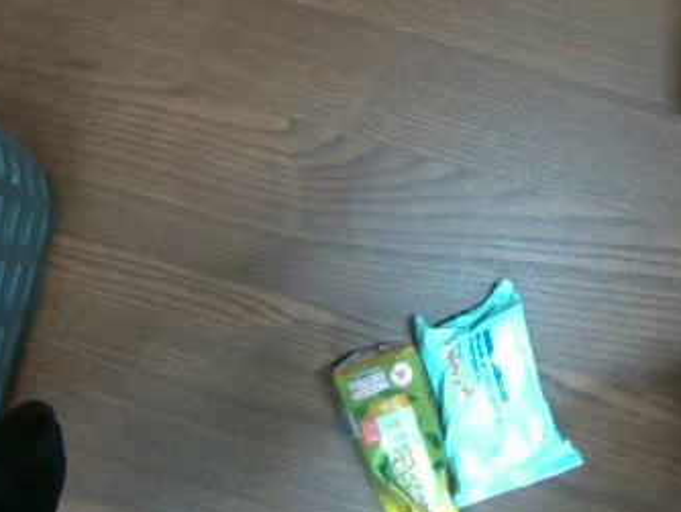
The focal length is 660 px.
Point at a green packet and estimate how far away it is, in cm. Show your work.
Pixel: (380, 376)
Edges: (368, 471), (443, 444)
Size in pixels = sqrt((443 - 368)**2 + (471 - 444)**2) = 80 px
Actual size ~ 5.0 cm
Distance from the camera = focal length * actual size / size in pixels = 660 * 5.0 / 80 = 41.2 cm
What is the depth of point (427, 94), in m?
0.489
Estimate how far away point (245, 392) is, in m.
0.447
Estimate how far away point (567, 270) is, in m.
0.477
